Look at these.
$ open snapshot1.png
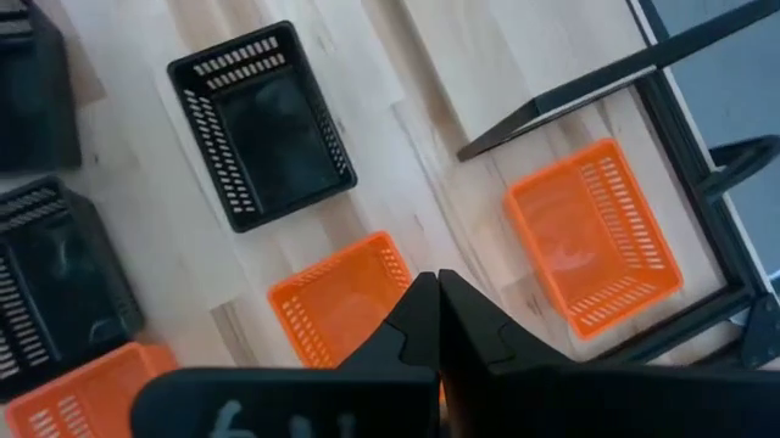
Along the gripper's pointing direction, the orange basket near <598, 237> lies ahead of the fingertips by 27.6 cm.
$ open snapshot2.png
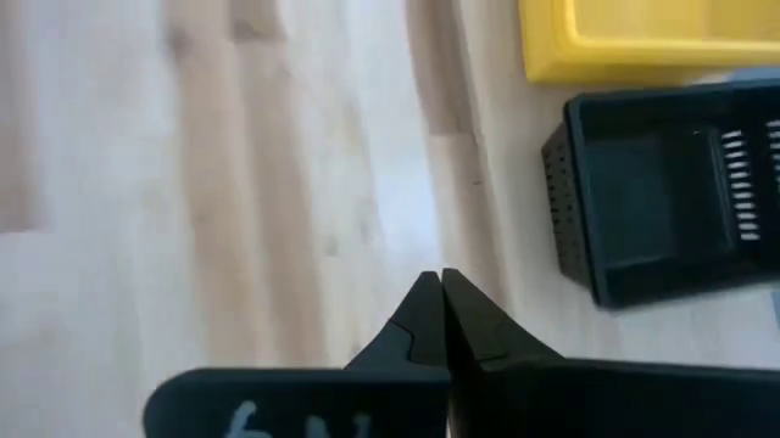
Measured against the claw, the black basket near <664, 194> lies right.
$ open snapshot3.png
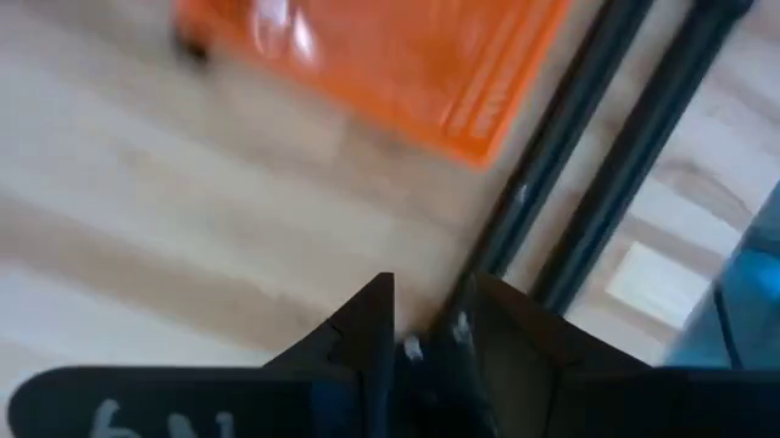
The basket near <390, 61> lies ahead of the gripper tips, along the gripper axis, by 15.2 cm.
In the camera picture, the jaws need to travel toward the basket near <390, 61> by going up.
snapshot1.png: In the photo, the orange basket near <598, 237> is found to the right of the gripper.
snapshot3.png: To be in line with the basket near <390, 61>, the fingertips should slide 1.5 cm left.
